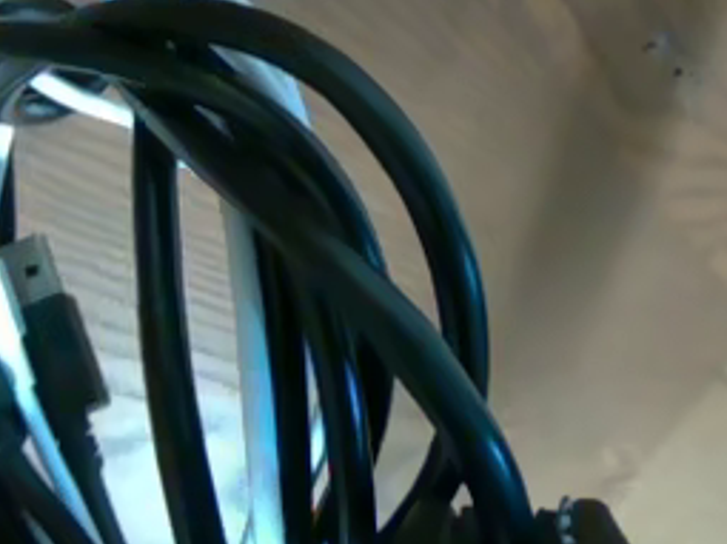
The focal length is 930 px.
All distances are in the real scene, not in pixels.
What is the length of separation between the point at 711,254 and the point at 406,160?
576mm

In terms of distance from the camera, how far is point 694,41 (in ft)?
1.345

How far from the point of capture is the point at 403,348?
0.300 ft

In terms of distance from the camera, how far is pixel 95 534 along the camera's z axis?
154 millimetres

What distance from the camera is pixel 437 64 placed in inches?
12.15

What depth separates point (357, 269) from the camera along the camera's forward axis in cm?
9.4

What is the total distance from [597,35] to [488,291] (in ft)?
0.444

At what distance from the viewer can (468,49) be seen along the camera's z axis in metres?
0.312

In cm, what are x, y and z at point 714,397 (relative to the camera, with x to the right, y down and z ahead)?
(33.7, 12.1, 85.6)

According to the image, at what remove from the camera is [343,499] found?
10.4 centimetres

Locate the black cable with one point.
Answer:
[369,140]

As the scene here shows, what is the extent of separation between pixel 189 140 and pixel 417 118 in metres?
0.227

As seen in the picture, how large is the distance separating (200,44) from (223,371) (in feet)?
0.800

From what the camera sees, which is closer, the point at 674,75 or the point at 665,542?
the point at 674,75

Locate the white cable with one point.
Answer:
(249,303)

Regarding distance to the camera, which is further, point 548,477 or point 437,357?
point 548,477

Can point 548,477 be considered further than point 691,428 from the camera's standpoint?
No

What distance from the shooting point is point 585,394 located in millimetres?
631

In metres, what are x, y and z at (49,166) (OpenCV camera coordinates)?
(-0.076, -0.026, 0.243)
